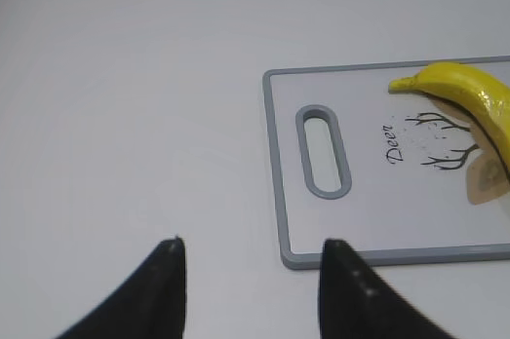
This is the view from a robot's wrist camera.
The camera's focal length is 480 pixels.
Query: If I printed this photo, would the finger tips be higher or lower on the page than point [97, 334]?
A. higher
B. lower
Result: A
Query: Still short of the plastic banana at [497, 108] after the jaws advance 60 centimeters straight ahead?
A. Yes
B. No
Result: B
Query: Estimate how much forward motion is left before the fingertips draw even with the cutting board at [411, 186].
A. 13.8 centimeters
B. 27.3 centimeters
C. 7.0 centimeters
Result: B
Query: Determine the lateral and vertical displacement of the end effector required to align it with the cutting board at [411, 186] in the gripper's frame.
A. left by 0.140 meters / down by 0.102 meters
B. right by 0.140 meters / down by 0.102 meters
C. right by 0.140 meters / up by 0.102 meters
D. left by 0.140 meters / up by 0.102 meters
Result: B
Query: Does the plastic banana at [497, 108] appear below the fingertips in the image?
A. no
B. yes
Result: A
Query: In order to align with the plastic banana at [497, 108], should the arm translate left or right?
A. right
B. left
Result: A
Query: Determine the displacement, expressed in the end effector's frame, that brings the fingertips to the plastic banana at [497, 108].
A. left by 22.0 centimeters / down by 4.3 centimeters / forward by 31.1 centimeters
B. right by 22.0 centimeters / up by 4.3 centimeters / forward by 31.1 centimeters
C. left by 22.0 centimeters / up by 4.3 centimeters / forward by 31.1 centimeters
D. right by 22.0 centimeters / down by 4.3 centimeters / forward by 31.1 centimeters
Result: D
